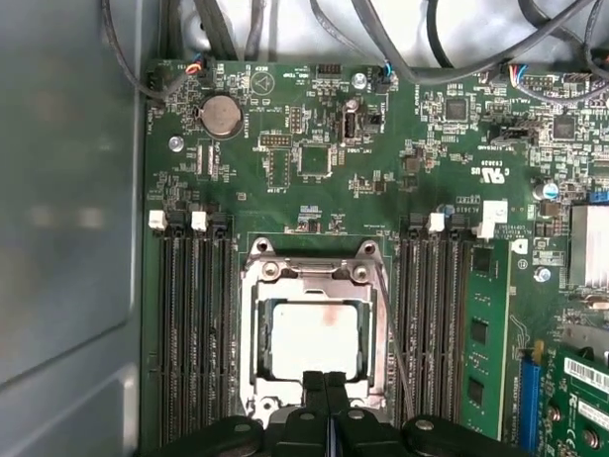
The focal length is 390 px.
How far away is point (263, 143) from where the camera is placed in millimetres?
205

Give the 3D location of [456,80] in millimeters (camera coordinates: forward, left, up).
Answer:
(207, -80, 78)

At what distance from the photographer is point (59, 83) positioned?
136 millimetres

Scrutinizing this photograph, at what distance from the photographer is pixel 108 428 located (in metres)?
0.181

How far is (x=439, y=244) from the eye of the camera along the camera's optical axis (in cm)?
20.0

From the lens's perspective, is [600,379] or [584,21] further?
[584,21]

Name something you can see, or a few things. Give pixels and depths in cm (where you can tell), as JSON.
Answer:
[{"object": "wire locking lever", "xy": [394, 341]}, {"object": "cpu cover", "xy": [313, 282], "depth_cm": 19.9}, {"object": "motherboard", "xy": [317, 192], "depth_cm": 20.6}]

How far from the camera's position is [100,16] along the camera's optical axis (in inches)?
6.38

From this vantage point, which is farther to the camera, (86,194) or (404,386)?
(404,386)

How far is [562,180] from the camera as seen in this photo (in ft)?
0.679

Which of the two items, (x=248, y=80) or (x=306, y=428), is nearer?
(x=306, y=428)

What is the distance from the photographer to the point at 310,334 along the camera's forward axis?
19.7 cm

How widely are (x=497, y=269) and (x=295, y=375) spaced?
0.110 m

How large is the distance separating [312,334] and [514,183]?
132 mm

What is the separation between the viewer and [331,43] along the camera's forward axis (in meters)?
0.219

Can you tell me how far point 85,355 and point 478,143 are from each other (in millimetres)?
210

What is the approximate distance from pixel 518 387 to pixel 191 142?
8.52 inches

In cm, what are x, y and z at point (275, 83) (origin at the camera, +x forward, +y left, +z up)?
(20.6, 1.5, 7.6)
